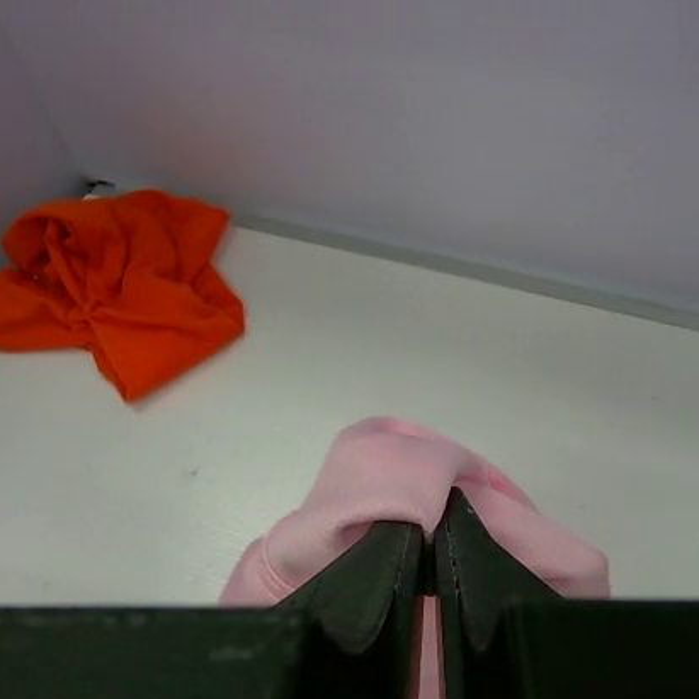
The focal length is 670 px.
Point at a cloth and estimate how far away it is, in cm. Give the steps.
Location: (114, 279)
Edges: (3, 240), (242, 331)
Apparent size = sqrt((242 - 3)^2 + (331 - 240)^2) = 256 px
True size ≈ 24.4 cm
Distance from the camera = focal length * true size / apparent size = 670 * 24.4 / 256 = 63.9 cm
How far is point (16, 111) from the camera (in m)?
0.685
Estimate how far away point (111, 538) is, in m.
0.546
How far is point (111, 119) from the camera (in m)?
0.700
